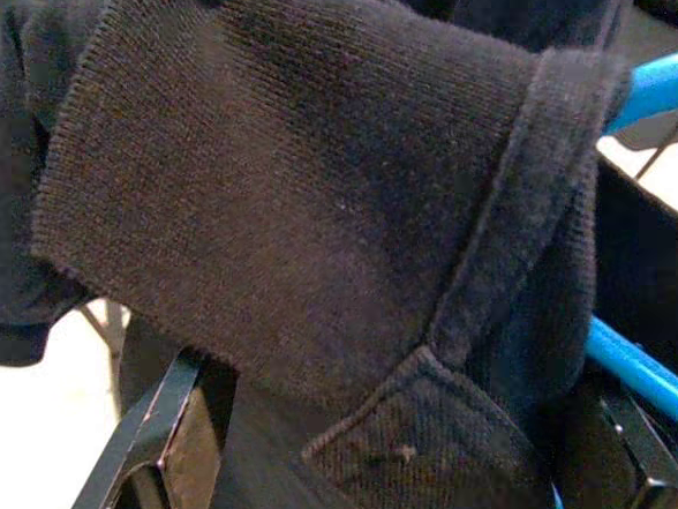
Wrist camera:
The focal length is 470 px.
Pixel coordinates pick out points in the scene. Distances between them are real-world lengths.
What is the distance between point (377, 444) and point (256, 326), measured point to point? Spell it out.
three centimetres

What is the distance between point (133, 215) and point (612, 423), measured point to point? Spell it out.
eight centimetres

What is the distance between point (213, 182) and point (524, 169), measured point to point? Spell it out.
five centimetres

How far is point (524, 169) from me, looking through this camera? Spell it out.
six centimetres

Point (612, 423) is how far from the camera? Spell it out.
seven centimetres

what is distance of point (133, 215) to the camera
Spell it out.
eight centimetres

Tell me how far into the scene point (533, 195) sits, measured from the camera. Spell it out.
six centimetres

